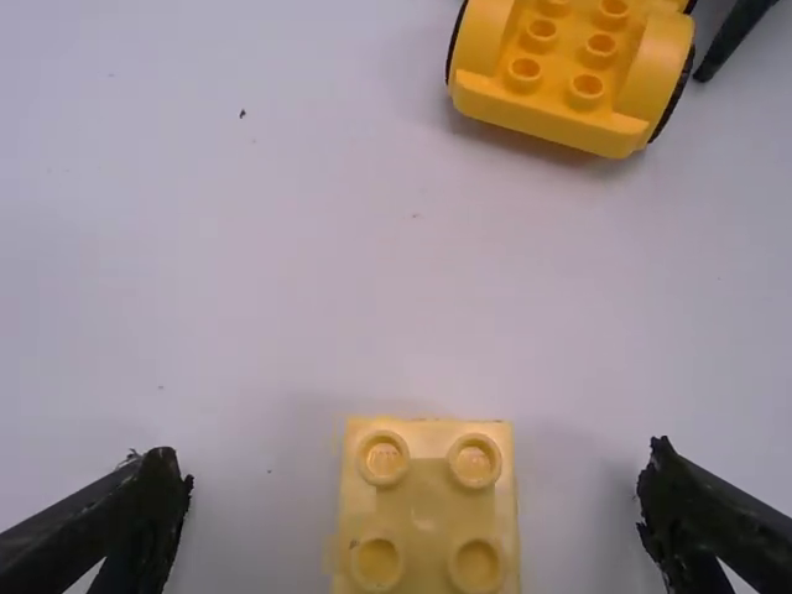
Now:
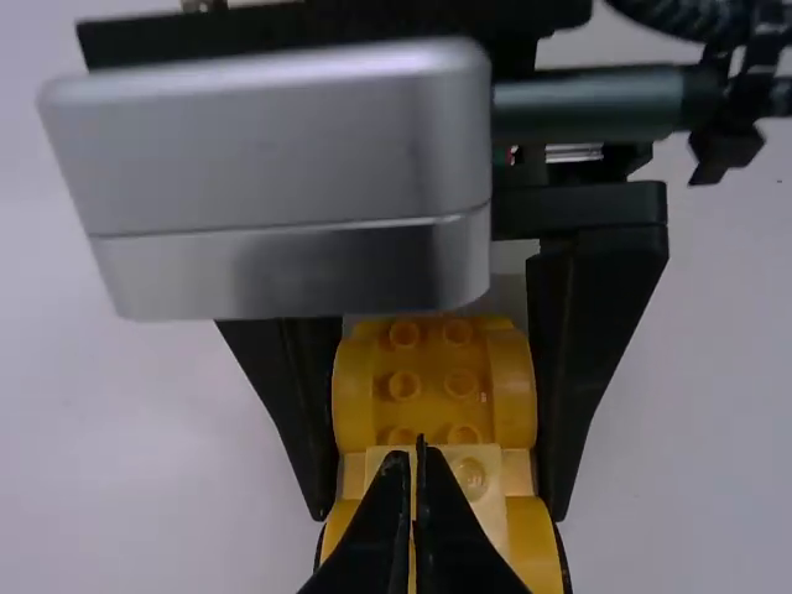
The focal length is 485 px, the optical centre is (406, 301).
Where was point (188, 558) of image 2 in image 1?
[368, 86]
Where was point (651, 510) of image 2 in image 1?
out of view
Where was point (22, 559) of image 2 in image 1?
[219, 48]
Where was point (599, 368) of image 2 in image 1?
out of view
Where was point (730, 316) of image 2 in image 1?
out of view
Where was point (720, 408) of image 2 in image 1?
out of view
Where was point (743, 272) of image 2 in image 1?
out of view
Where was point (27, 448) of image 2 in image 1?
out of view
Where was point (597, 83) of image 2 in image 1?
moved
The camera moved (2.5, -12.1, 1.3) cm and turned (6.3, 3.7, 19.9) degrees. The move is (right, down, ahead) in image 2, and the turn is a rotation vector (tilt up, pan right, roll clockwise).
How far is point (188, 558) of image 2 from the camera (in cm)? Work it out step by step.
Same point in image 1: (368, 86)
Lens distortion: small
With the camera's turn undone = (368, 86) rotated by (-6.3, -3.7, -19.9) degrees = (279, 174)
Disparity in y = 174 - 558 = -384 px
Pixels from centre = 174 - 301 = -127 px
Depth = (focal length * move down - pixels from centre * move ahead) / disparity = (485 * (-12.1) - (-127) * 1.3) / (-384) = (-5868.5 - (-165.1)) / (-384) = -5703.4 / (-384) = 14.9 cm
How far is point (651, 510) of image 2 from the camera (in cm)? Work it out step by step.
Same point in image 1: out of view, so can't triangulate
Depth ≈ 14.0 cm
